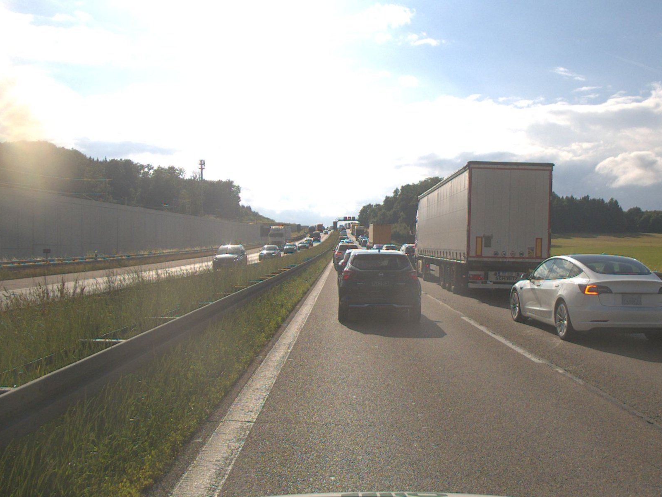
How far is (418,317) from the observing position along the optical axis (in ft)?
45.2

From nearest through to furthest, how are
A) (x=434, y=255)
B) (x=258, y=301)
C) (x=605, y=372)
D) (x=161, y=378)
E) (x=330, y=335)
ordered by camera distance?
(x=161, y=378) < (x=605, y=372) < (x=330, y=335) < (x=258, y=301) < (x=434, y=255)

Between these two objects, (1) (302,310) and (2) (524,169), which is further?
(2) (524,169)

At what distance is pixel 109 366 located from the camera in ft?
17.1

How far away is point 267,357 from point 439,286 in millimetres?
17671

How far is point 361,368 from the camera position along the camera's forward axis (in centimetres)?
868

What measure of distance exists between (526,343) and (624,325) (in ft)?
5.13

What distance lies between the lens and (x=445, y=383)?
7.59m

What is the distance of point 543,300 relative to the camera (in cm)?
1270

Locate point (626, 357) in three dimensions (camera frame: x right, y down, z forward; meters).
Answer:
(4.60, 1.62, 10.24)

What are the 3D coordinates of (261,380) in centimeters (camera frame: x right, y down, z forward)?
(-81, 146, 782)

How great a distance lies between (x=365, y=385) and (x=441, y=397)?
3.36ft

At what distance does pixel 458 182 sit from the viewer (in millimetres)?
22407

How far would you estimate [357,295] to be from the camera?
13.4 m

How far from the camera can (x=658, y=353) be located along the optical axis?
9797 millimetres

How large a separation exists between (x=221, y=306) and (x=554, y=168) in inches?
528

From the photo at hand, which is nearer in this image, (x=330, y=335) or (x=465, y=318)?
(x=330, y=335)

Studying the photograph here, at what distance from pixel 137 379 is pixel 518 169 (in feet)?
52.8

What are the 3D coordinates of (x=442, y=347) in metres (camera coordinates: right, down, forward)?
(1.75, 1.48, 10.45)

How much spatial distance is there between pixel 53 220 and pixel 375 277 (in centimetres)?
5086

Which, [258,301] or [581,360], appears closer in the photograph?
[581,360]

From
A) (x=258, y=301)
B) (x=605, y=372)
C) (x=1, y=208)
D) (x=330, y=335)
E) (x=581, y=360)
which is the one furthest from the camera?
(x=1, y=208)

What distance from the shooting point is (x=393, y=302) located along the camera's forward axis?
13.3 metres
